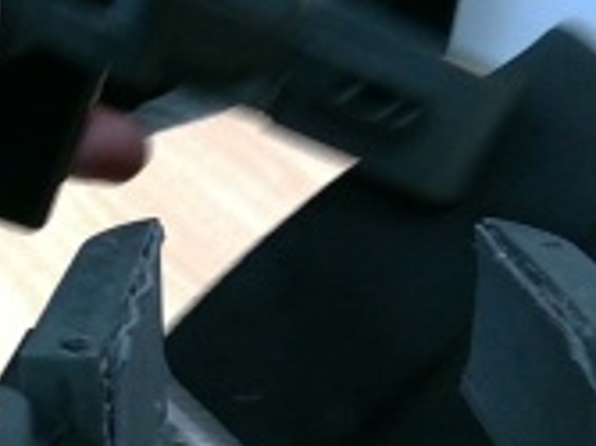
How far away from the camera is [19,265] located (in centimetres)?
38.3

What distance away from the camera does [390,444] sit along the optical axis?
0.452 ft

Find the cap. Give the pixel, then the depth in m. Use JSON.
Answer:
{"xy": [355, 287], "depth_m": 0.140}

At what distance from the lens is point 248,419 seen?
5.16 inches

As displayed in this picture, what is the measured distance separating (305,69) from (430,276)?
4.4 centimetres

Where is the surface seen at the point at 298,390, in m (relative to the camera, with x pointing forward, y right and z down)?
(0.133, 0.000, 0.029)

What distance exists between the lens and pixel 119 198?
440 mm

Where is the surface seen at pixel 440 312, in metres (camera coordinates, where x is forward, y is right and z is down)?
(0.139, 0.025, 0.016)

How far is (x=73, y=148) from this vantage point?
0.13 metres

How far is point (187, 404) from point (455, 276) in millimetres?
53

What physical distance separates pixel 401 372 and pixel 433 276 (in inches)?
0.73

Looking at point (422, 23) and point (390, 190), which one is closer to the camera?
point (390, 190)

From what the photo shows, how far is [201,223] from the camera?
1.381ft

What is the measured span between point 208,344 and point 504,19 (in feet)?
5.15

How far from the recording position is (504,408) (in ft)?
0.31

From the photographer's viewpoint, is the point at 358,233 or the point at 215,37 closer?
the point at 215,37

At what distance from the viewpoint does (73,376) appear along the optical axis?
0.225 feet

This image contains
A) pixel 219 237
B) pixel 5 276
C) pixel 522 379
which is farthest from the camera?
pixel 219 237
